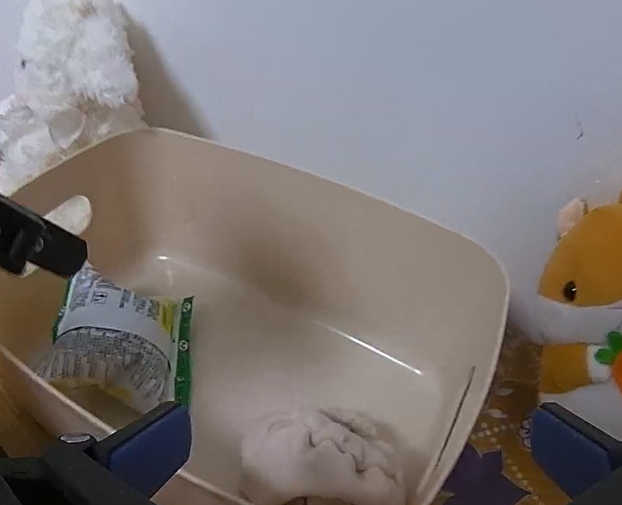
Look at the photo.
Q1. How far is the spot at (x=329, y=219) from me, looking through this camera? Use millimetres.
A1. It's 337mm away.

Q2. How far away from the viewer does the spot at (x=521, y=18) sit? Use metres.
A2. Somewhere near 0.28m.

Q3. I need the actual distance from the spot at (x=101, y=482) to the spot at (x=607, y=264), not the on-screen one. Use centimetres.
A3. Looks like 27cm.

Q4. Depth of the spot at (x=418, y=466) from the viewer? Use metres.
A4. 0.30m or so.

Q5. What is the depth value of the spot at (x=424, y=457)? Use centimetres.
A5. Estimated at 30cm.

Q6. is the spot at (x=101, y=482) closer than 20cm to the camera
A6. Yes

